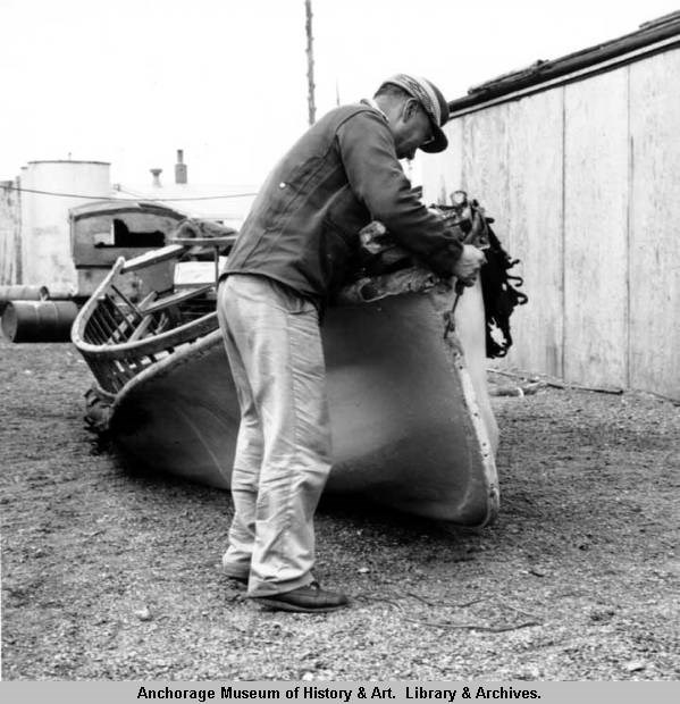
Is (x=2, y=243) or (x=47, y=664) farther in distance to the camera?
(x=2, y=243)

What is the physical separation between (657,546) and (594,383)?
4.90 m

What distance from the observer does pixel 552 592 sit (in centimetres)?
408

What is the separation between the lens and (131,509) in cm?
559

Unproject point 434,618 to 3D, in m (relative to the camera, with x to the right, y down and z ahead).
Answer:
(0.33, 0.92, 3.80)

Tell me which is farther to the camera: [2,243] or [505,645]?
[2,243]

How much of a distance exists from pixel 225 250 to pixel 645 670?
27.0 feet

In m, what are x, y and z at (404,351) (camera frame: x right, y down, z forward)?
(0.26, 0.00, 4.48)

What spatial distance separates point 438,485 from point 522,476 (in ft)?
5.54

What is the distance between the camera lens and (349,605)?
393cm

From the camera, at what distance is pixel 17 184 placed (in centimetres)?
2592

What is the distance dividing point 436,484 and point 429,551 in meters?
0.31

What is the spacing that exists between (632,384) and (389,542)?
187 inches

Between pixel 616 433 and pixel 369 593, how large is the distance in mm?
3925

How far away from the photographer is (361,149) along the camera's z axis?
3.84m

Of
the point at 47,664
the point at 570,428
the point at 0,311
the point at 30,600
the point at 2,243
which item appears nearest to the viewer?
the point at 47,664

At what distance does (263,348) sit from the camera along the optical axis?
3.89m

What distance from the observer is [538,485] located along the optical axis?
5.92 meters

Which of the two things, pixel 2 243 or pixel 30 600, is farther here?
pixel 2 243

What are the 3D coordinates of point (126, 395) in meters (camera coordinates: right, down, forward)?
(-1.11, 0.23, 5.71)

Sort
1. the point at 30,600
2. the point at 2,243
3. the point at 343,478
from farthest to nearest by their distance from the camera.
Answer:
the point at 2,243 > the point at 343,478 > the point at 30,600

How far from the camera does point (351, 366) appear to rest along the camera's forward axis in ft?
15.5

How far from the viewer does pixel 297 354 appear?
3.91 m
